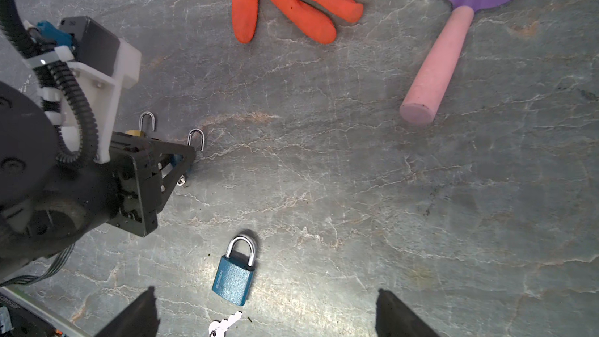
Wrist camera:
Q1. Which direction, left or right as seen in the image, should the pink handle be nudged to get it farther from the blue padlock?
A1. right

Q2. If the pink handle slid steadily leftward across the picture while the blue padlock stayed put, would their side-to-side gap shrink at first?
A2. yes

